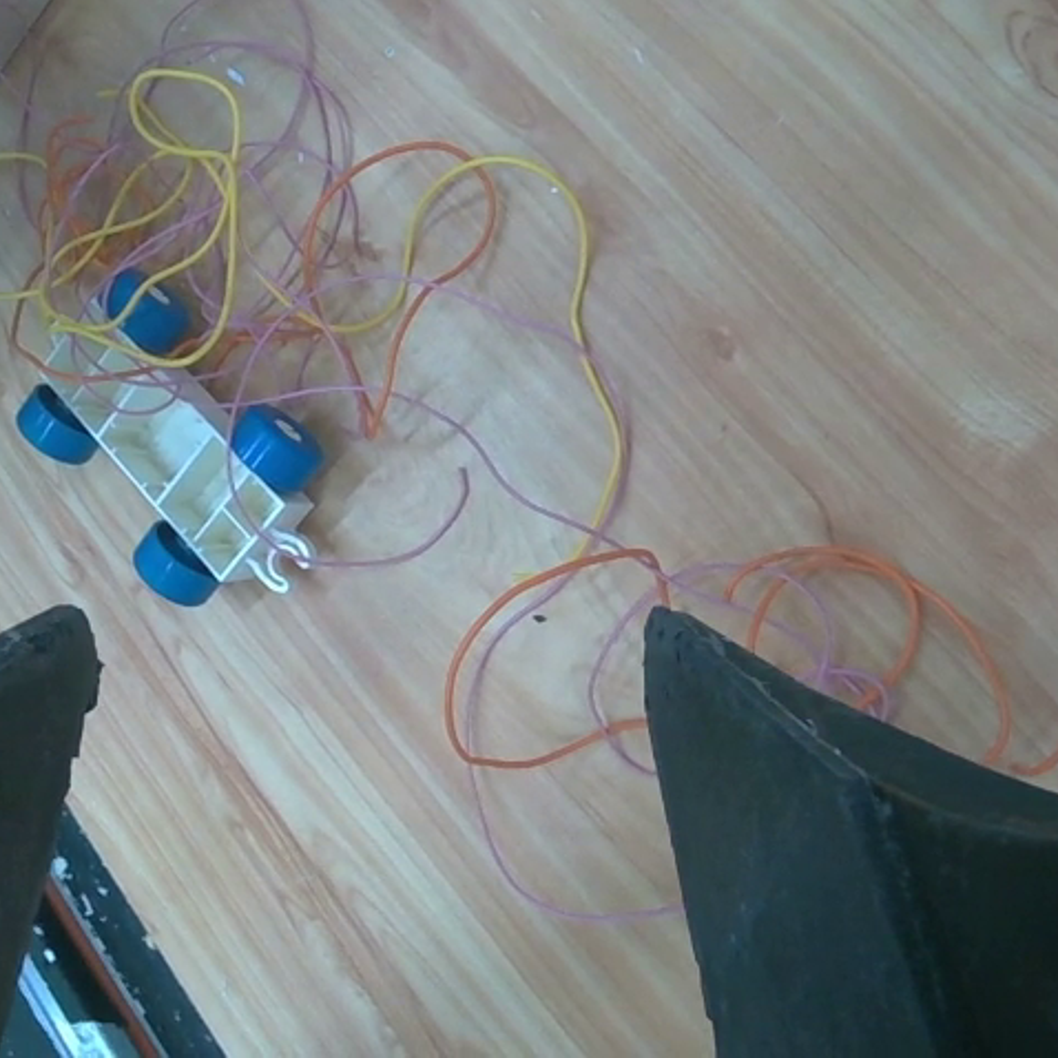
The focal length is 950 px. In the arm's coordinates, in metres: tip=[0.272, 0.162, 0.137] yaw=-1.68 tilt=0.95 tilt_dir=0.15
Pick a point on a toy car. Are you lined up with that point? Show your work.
Toy car: pixel (147, 417)
Spot straight below the gripper: (535, 594)
Offset right in the image ≈ -0.116 m
Offset up in the image ≈ 0.055 m
Image right, in the arm's axes = (cos(yaw), sin(yaw)) = (cos(-1.68), sin(-1.68)) = (-0.109, -0.994)
Image up, in the arm's axes = (-sin(yaw), cos(yaw)) = (0.994, -0.109)
Move = offset right · image right + offset up · image up = -0.116 · (-0.109, -0.994) + 0.055 · (0.994, -0.109) = (0.067, 0.109) m
New position = tip + move = (0.272, 0.162) + (0.067, 0.109) = (0.339, 0.271) m
Distance to move = √(0.067² + 0.109²) = 0.128 m
Lined up (within 0.02 m)? 0.128 ≥ 0.02, so no
